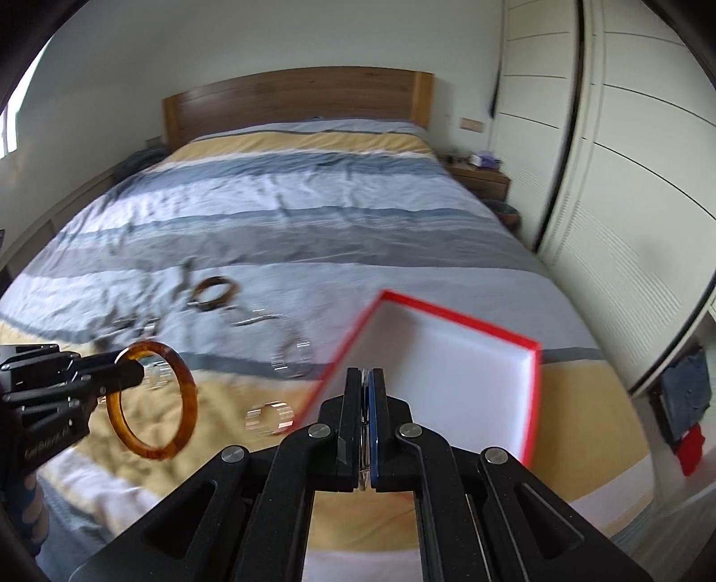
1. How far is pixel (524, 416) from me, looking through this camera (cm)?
23.9 centimetres
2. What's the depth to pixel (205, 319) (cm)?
33.2 centimetres
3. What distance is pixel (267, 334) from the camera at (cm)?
32.2 centimetres
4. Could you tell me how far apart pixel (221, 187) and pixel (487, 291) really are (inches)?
33.3 inches
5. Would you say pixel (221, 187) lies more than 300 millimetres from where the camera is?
yes
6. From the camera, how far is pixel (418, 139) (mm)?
1244 millimetres
